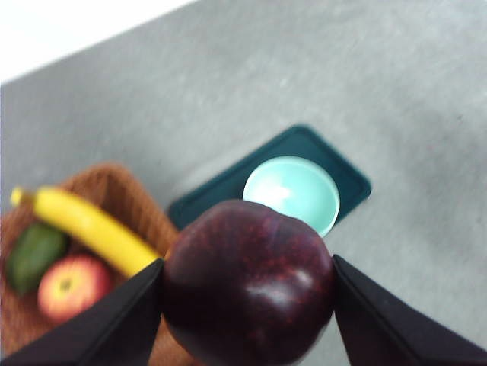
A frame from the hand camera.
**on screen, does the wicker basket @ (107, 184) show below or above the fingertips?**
above

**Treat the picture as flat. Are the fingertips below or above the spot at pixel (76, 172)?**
below

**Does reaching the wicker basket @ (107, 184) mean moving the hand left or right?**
left

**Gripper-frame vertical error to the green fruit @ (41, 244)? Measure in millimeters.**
124 millimeters down

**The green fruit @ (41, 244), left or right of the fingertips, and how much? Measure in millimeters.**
228 millimeters left

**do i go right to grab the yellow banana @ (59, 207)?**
no

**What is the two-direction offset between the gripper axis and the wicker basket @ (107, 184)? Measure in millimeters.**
181 millimeters left, 85 millimeters down

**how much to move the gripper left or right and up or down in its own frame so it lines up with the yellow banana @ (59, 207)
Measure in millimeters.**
208 millimeters left, 87 millimeters down

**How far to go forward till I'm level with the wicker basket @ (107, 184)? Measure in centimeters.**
31 centimeters

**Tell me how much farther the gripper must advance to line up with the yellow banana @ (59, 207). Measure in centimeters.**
24 centimeters

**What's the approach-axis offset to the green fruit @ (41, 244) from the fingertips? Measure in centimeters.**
23 centimeters

